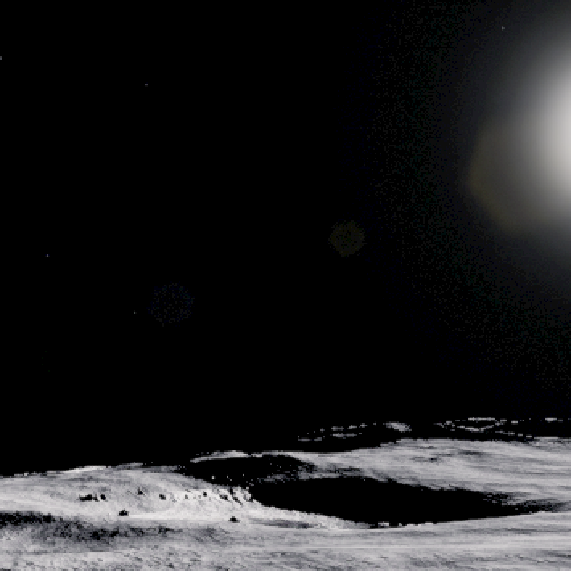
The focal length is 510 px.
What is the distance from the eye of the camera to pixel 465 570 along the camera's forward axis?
42.8m

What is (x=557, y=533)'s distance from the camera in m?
76.7

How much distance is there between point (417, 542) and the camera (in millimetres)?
75652

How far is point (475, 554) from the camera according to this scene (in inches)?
1947

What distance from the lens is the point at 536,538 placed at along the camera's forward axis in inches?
2865

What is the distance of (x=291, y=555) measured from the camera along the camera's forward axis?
5281 centimetres
